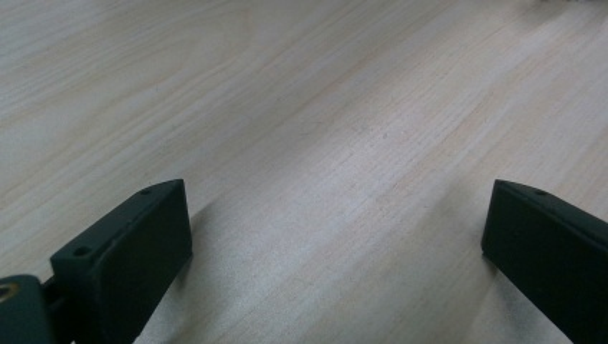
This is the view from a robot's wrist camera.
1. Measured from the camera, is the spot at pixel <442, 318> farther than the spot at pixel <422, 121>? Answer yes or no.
no
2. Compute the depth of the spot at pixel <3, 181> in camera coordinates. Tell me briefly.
Estimated at 116 millimetres.
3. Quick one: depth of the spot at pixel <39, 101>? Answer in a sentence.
The camera is 133 millimetres from the spot at pixel <39, 101>.
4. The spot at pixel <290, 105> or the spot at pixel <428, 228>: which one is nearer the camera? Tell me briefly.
Should be the spot at pixel <428, 228>.
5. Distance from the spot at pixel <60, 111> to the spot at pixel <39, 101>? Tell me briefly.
About 12 millimetres apart.
